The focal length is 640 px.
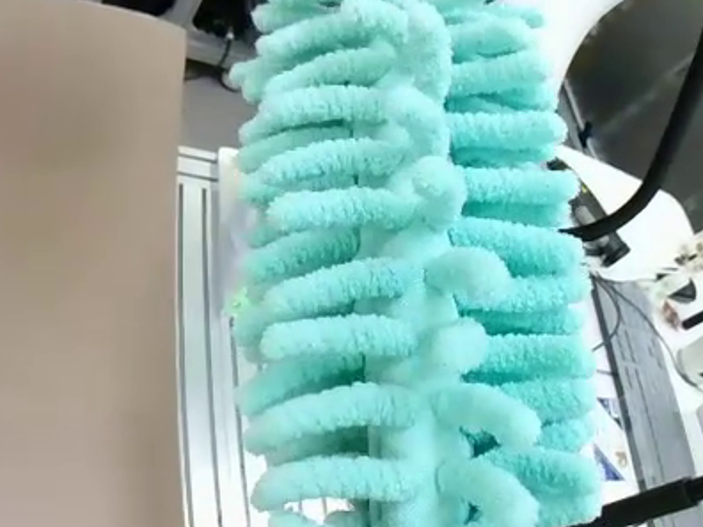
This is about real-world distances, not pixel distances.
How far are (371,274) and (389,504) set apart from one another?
0.034 metres

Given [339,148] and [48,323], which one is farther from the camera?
[48,323]

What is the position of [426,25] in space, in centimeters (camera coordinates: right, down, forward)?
(1.2, -4.0, 10.3)

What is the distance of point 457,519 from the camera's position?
90 mm

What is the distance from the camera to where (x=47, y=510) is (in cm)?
39.5

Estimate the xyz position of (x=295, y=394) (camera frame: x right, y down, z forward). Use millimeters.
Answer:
(-9, 21, 100)

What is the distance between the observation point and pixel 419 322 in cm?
9.6

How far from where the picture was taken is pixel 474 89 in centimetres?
10.8

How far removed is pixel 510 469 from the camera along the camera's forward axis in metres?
0.096

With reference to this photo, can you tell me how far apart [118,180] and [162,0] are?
1.519m

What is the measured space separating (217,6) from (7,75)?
1.237 metres

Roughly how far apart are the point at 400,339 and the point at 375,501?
0.024 metres

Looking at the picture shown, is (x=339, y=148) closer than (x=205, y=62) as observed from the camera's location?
Yes

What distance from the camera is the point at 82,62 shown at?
1.997 feet

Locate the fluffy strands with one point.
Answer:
(416, 346)

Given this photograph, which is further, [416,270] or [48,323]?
[48,323]

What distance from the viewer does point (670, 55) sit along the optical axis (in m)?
2.393

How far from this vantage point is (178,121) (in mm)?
637
